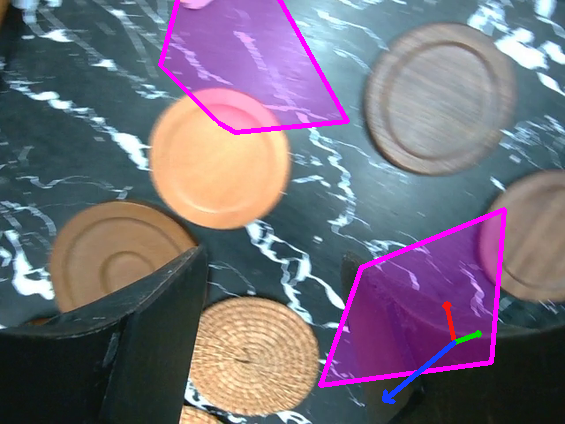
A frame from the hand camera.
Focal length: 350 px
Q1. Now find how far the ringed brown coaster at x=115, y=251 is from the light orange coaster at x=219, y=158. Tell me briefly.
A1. approx 4 inches

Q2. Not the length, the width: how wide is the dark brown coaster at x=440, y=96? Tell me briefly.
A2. Around 4 inches across.

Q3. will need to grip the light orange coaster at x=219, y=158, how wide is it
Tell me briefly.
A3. The light orange coaster at x=219, y=158: about 4 inches.

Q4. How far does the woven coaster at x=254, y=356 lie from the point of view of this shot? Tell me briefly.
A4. Approximately 10 inches.

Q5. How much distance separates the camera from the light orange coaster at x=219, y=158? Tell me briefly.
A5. About 9 inches.

